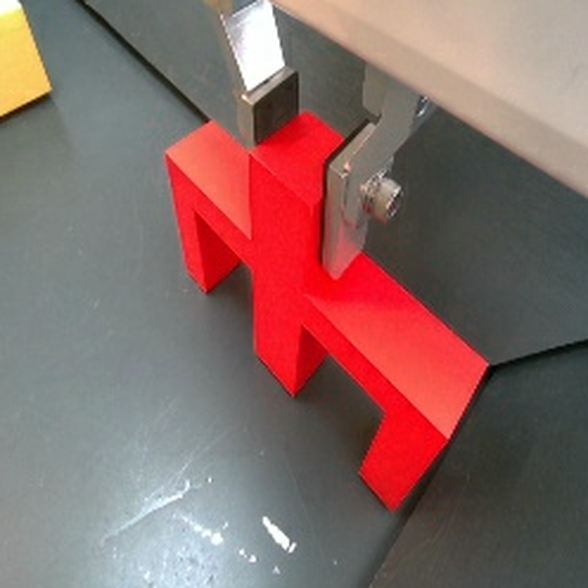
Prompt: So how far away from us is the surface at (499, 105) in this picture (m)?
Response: ~0.066m.

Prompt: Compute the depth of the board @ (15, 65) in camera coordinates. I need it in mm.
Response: ~277mm.

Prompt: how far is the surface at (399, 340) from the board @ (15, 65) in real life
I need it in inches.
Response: ~12.7in.

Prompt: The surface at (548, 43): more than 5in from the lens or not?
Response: No.

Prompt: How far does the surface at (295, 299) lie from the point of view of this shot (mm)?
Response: ~153mm.

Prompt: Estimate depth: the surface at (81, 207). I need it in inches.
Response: ~9.9in.

